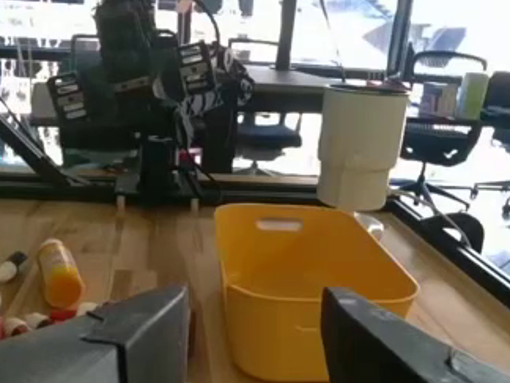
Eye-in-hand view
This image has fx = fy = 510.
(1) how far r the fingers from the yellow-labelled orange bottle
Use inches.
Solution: 15.3
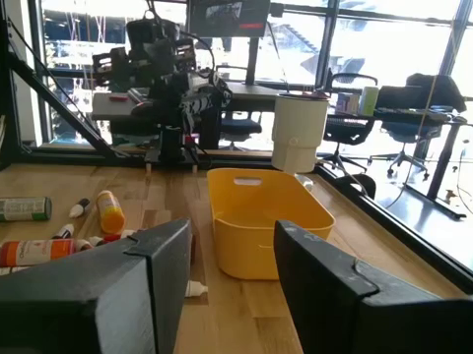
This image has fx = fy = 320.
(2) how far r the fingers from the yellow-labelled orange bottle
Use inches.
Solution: 14.8
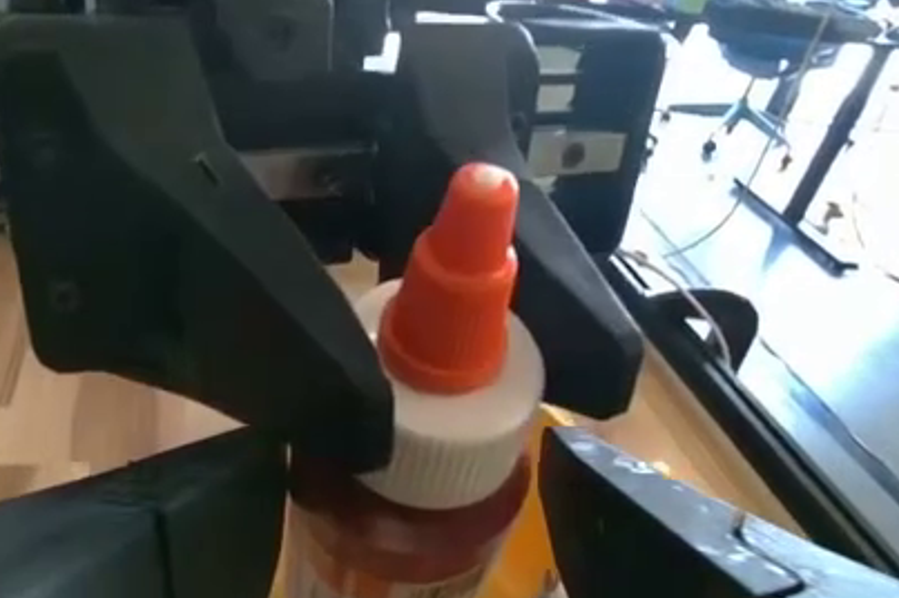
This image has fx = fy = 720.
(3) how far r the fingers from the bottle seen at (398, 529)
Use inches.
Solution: 0.8
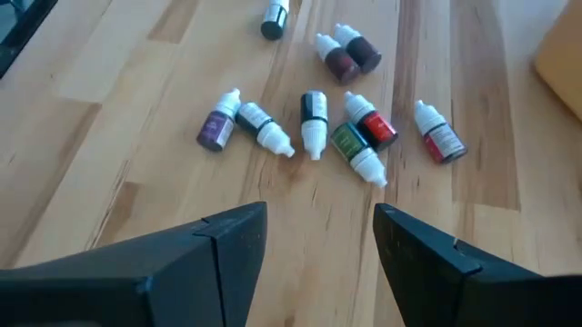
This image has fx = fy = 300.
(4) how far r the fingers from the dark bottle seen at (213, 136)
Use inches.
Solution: 4.5
